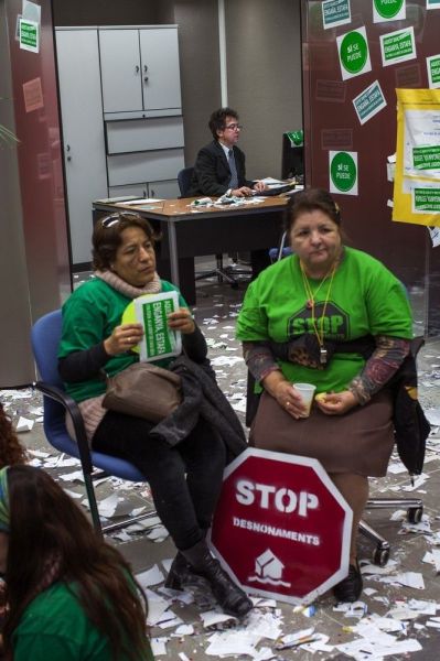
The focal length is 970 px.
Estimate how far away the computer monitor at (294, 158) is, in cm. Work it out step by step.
Edges: (293, 131), (293, 178)
Physical size ≈ 40.8 cm
Size in pixels = 178 - 131 = 47 px
Depth = focal length · physical size / size in pixels = 970 · 40.8 / 47 = 842.0 cm
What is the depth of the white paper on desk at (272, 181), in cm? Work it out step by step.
Edges: (263, 179), (284, 185)
Physical size ≈ 19.1 cm
Size in pixels = √((284 - 263)² + (185 - 179)²) = 22 px
Depth = focal length · physical size / size in pixels = 970 · 19.1 / 22 = 842.1 cm
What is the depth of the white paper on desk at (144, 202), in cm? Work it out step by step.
Edges: (117, 202), (164, 200)
Physical size ≈ 39.0 cm
Size in pixels = √((164 - 117)² + (202 - 200)²) = 47 px
Depth = focal length · physical size / size in pixels = 970 · 39.0 / 47 = 804.9 cm
